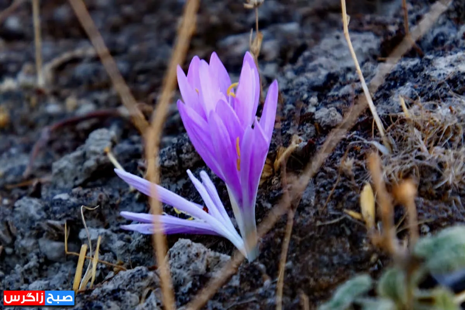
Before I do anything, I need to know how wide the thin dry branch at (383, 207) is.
0.4 centimetres.
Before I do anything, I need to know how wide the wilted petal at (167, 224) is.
0.7 centimetres.
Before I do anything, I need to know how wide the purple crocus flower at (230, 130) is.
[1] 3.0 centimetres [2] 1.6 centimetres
1
